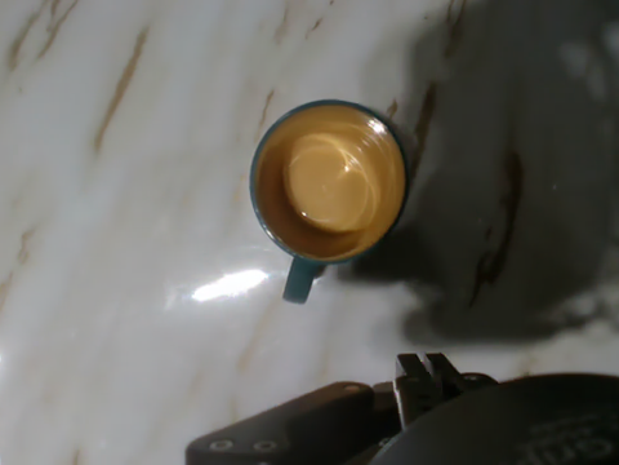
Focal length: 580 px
estimated depth of the spot at (283,229):
32.6 centimeters
distance the spot at (348,63) to the cup near (330,181):
8.1 centimeters
the cup near (330,181) distance from lens:
39.4 centimeters
nearest pick (the spot at (377,133), the spot at (145,113)):
the spot at (377,133)
the spot at (489,190) ↔ the spot at (283,229) distance:
15.9 centimeters
